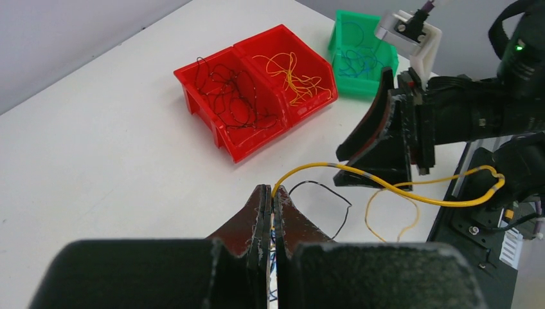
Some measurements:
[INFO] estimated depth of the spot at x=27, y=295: 35.3 cm.
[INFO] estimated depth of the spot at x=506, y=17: 21.0 cm.
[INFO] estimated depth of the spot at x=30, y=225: 39.3 cm.
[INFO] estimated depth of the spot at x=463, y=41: 61.8 cm.
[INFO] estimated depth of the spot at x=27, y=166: 43.5 cm.
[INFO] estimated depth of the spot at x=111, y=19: 56.4 cm.
